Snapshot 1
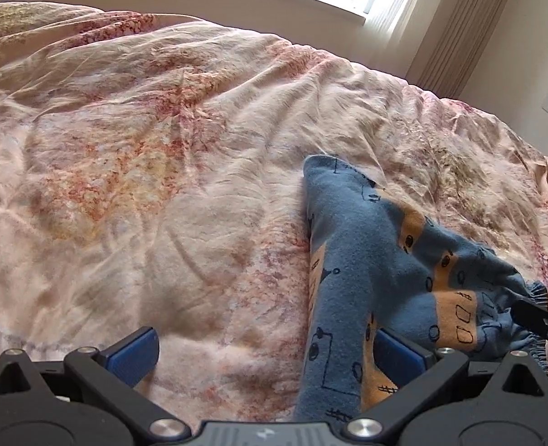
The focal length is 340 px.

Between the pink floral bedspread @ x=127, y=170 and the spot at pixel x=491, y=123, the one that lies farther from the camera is the spot at pixel x=491, y=123.
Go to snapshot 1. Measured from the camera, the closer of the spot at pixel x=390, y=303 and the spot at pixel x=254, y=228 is the spot at pixel x=390, y=303.
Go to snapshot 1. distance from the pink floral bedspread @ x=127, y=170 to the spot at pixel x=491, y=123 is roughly 64 centimeters
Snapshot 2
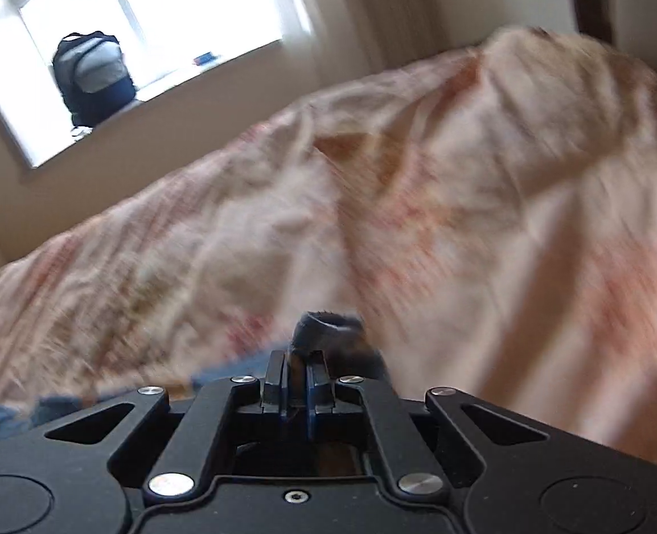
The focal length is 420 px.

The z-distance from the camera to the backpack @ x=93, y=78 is 146 centimeters.
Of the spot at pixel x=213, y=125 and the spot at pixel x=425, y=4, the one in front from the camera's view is the spot at pixel x=425, y=4.
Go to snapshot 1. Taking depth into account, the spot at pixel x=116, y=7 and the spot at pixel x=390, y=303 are 171 centimeters apart.
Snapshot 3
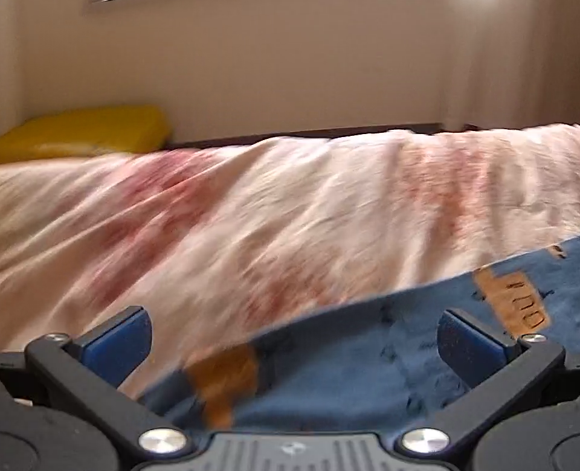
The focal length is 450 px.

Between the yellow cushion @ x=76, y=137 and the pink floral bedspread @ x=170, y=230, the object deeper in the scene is the yellow cushion.
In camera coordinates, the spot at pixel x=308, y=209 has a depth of 39 centimeters.
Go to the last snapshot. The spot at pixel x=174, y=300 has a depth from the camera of 33 centimeters.
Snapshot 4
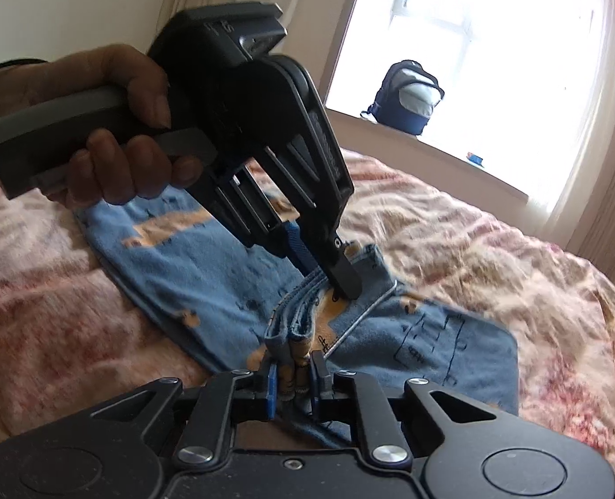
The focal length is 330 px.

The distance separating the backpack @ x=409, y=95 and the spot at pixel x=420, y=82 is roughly 10 centimeters.
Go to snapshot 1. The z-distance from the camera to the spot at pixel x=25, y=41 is 28 centimeters.
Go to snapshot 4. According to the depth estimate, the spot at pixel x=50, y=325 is 15 centimeters from the camera.
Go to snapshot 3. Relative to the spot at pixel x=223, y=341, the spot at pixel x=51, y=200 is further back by 7 centimeters.
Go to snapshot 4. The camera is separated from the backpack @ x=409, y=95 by 161 centimeters.
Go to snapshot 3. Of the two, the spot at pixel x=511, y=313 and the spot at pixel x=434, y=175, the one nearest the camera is the spot at pixel x=511, y=313.
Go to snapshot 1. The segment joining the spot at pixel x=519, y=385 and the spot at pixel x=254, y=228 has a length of 17 centimeters.
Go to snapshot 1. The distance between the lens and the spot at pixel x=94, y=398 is 7 centimeters.
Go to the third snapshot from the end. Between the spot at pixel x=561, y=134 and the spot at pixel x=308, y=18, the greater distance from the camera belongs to the spot at pixel x=308, y=18.
